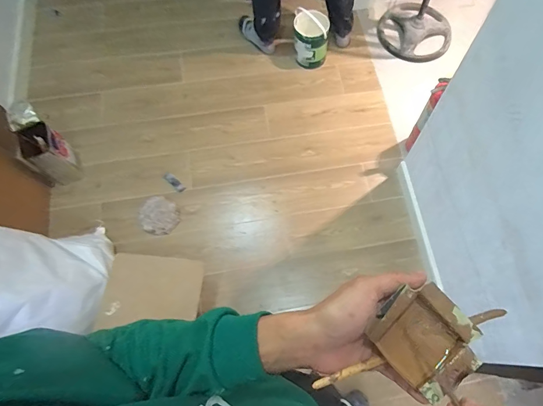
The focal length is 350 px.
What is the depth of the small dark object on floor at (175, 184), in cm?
164.2
